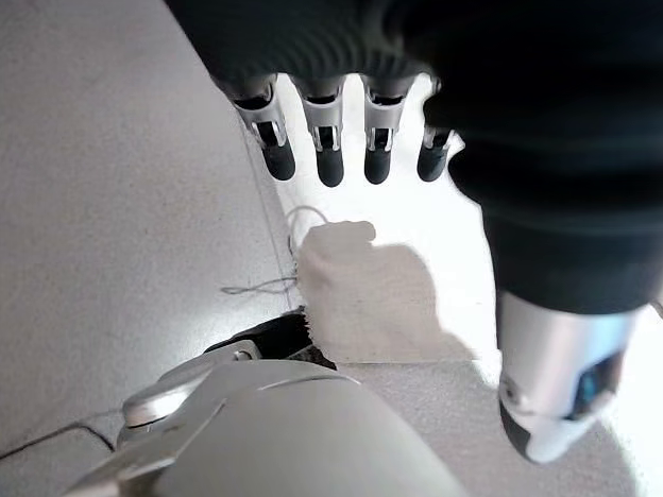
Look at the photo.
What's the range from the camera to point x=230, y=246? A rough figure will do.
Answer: 21 in
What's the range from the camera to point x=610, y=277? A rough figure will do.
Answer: 2 in
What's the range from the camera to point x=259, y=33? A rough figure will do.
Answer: 3 in
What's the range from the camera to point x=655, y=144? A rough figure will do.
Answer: 2 in
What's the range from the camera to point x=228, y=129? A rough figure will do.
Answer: 23 in
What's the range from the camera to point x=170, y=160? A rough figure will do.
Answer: 23 in
